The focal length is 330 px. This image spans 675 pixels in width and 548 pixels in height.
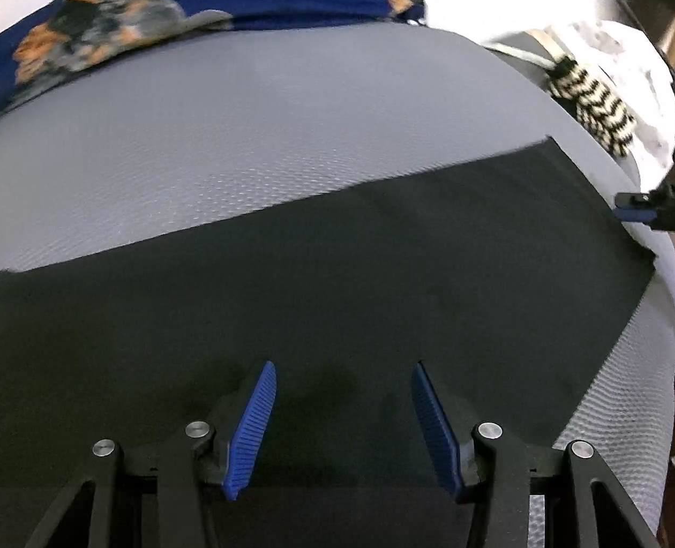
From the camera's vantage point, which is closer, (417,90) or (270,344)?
(270,344)

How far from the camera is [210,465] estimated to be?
0.064 meters

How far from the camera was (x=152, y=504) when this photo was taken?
0.329 ft

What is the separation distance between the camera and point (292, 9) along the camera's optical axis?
0.340m

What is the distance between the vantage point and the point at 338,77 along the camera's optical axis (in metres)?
0.298

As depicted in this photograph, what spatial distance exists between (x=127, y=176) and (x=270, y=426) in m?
0.189

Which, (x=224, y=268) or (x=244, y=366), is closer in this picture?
(x=244, y=366)

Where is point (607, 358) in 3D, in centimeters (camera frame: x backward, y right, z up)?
(-17.8, 20.0, -6.1)

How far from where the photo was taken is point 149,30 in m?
0.264

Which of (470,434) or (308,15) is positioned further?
(308,15)

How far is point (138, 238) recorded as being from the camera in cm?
16.7

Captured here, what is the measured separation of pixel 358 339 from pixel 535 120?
404mm

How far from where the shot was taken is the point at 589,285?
8.22 inches

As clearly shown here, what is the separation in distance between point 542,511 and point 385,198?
8.43 inches

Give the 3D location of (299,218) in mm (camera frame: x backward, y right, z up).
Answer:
(-189, -22, 32)

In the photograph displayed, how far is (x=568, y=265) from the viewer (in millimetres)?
215

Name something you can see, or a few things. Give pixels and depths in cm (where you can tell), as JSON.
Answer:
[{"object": "blue patterned cloth", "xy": [126, 14]}, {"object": "black pants", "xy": [319, 293], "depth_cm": 16.7}, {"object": "grey textured mat", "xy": [233, 132], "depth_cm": 22.7}]

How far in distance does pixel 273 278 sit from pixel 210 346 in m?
0.047
